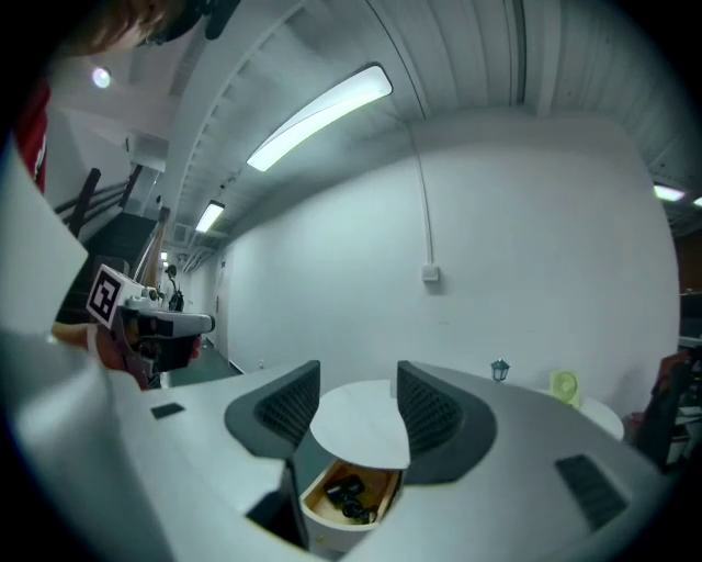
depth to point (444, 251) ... 854 mm
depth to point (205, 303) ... 3050 mm
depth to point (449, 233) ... 850 mm
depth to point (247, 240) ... 2156 mm
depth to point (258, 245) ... 1937 mm
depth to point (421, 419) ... 65 mm
